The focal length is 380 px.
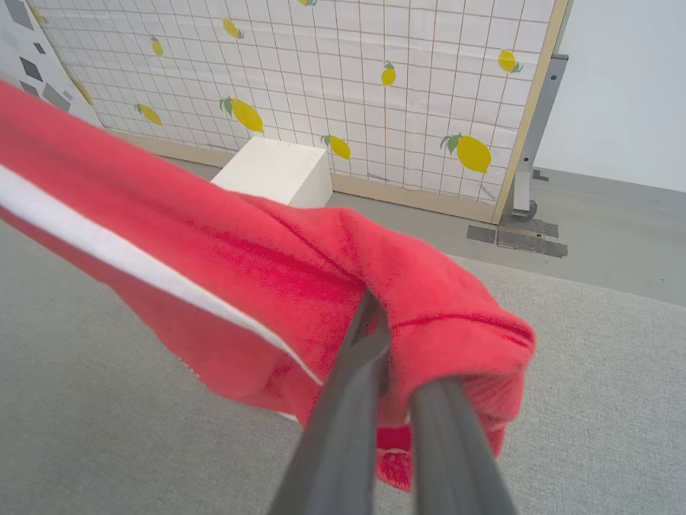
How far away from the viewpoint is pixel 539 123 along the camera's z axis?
0.867 m

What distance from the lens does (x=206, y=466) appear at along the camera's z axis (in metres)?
0.324

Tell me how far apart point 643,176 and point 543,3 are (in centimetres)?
57.0

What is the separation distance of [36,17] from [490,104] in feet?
3.871

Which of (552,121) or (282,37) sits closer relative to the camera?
(282,37)

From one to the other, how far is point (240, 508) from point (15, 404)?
24.9cm

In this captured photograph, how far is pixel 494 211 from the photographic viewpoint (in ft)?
3.026

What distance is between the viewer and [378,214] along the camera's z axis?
1.005 metres

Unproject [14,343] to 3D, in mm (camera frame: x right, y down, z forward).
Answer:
(-346, 91, 422)

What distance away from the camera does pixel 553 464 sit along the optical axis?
0.296 meters

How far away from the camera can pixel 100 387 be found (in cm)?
37.8

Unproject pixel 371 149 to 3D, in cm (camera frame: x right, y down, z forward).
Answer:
(7.4, -26.9, 92.9)

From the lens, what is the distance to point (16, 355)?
41.3cm

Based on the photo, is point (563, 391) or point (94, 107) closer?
point (563, 391)

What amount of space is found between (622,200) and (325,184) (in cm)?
80.7

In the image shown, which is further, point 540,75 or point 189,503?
point 540,75

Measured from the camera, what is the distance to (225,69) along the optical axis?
3.003ft

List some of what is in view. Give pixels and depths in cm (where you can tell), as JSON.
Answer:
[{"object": "lemon-patterned screen", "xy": [347, 78], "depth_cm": 81.3}, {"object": "garment", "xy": [234, 262]}, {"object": "white box", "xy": [275, 174], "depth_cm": 93.7}]
